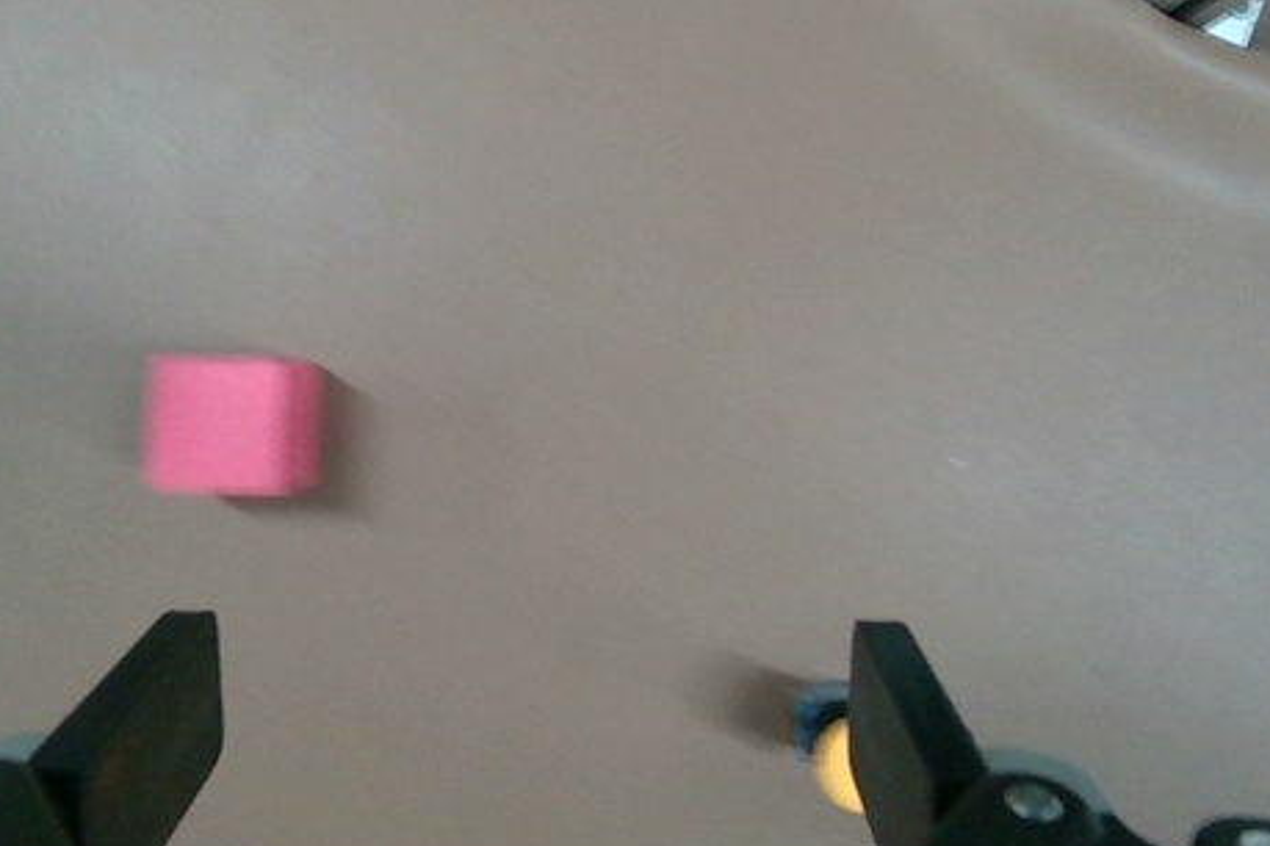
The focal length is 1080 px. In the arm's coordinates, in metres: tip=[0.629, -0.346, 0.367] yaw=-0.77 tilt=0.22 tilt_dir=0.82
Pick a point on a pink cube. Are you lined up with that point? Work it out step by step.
Pink cube: at (236, 421)
Spot straight below the gripper: (590, 499)
Offset right in the picture: about -0.155 m
Offset up in the picture: about 0.042 m
Picture right, in the arm's axes = (cos(yaw), sin(yaw)) = (cos(-0.77), sin(-0.77)) = (0.718, -0.696)
Picture up, in the arm's axes = (-sin(yaw), cos(yaw)) = (0.696, 0.718)
Move = offset right * picture right + offset up * picture up = -0.155 * (0.718, -0.696) + 0.042 * (0.696, 0.718) = (-0.082, 0.138) m
Goal = tip + move = (0.629, -0.346) + (-0.082, 0.138) = (0.547, -0.208) m
Length of the move = sqrt((-0.082)^2 + 0.138^2) = 0.161 m
Lined up (within 0.02 m)? 0.161 >= 0.02, so no
